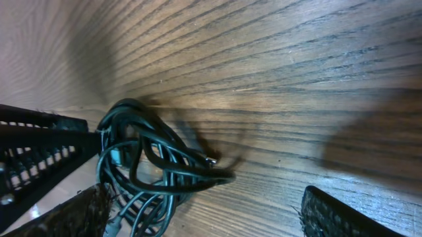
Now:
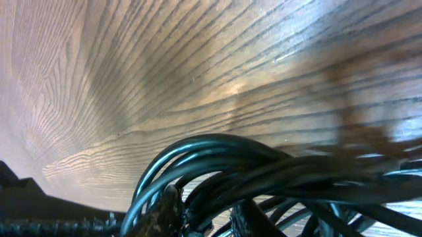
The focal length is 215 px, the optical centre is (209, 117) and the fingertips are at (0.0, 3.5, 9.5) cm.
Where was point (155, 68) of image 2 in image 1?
[128, 58]
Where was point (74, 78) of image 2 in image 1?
[48, 37]
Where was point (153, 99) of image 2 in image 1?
[121, 86]
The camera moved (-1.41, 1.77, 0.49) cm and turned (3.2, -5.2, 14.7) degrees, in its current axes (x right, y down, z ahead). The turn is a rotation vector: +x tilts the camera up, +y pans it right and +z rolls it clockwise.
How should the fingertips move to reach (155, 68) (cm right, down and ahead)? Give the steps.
Same point in image 1: (128, 58)
Lens distortion: small
Without the rotation = (128, 58) rotated by (-3.2, 5.2, -14.7) degrees = (140, 91)
Parallax in y = 91 - 68 = 23 px
Pixels from centre = 91 - 117 = -26 px
Depth = (focal length * move down - pixels from centre * move ahead) / parallax = (215 * 1.77 - (-26) * 0.49) / 23 = (380.55 - (-12.74)) / 23 = 393.29 / 23 = 17.1 cm
Right of the camera = (x - centre x) * depth / focal length = (155 - 209) * 17.1 / 215 = -4.3 cm
Down from the camera = (y - centre y) * depth / focal length = (68 - 117) * 17.1 / 215 = -3.9 cm
From the fingertips = (right, down, depth) - fingertips = (-4.3, -3.9, 17.1) - (0.0, 3.5, 9.5) = (-4.3, -7.4, 7.6) cm
Between the fingers? no
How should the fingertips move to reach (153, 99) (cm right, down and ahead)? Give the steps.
Same point in image 1: (121, 86)
Lens distortion: small
Without the rotation = (121, 86) rotated by (-3.2, 5.2, -14.7) degrees = (140, 119)
Parallax in y = 119 - 99 = 20 px
Pixels from centre = 119 - 117 = 2 px
Depth = (focal length * move down - pixels from centre * move ahead) / parallax = (215 * 1.77 - 2 * 0.49) / 20 = (380.55 - 0.98) / 20 = 379.57 / 20 = 19.0 cm
Right of the camera = (x - centre x) * depth / focal length = (153 - 209) * 19.0 / 215 = -4.9 cm
Down from the camera = (y - centre y) * depth / focal length = (99 - 117) * 19.0 / 215 = -1.6 cm
From the fingertips = (right, down, depth) - fingertips = (-4.9, -1.6, 19.0) - (0.0, 3.5, 9.5) = (-4.9, -5.1, 9.5) cm
Between the fingers? no
